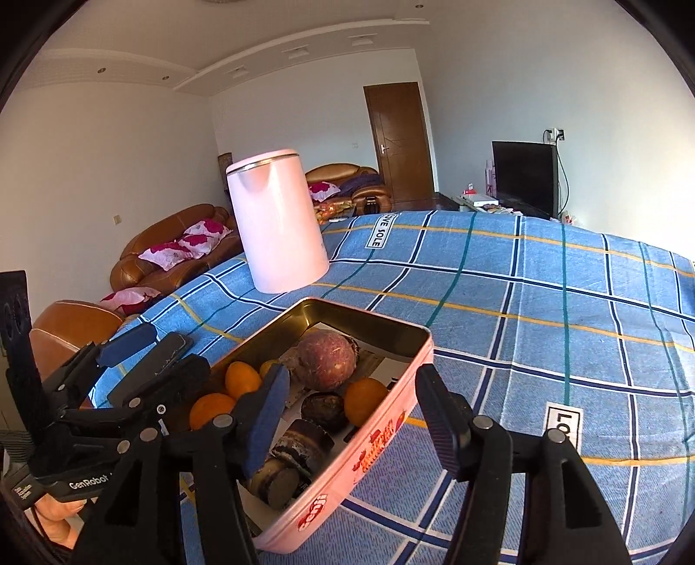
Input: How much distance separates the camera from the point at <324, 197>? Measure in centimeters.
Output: 326.4 cm
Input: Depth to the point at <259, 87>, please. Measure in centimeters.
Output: 310.1 cm
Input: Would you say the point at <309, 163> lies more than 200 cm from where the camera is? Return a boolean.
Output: true
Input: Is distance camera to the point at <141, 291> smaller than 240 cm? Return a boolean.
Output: true
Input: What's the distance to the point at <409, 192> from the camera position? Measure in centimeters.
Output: 411.3 cm
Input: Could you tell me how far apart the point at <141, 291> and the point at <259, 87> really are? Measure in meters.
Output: 3.875 m
